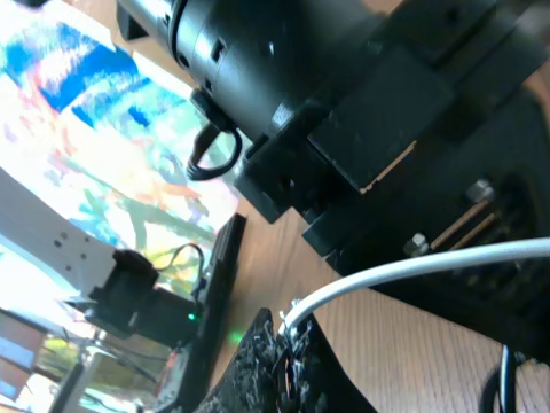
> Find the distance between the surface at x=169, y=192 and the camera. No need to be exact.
112 cm
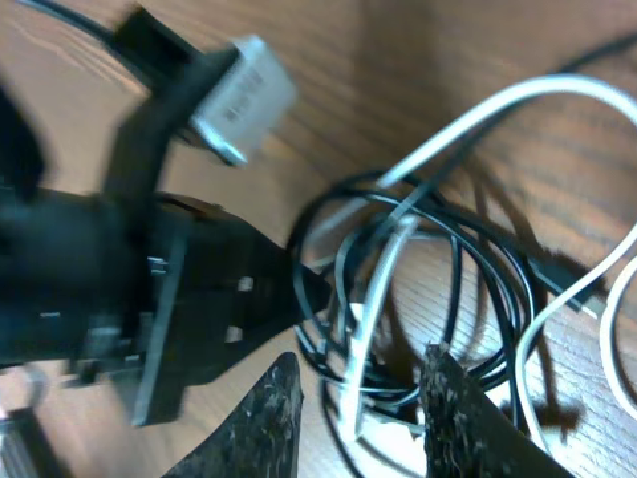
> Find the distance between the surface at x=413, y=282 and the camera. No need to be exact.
21 cm
